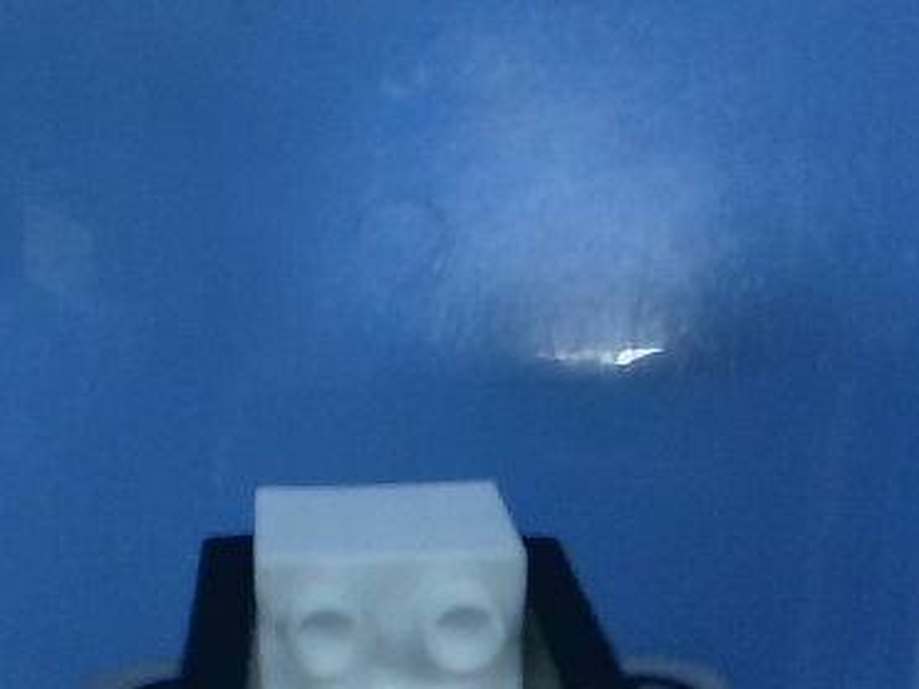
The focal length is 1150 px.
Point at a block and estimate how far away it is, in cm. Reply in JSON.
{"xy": [387, 586], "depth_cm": 13.8}
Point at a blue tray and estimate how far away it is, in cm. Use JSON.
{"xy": [139, 55], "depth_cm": 18.3}
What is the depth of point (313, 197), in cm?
19.0
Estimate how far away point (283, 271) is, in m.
0.19
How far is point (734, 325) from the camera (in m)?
0.20
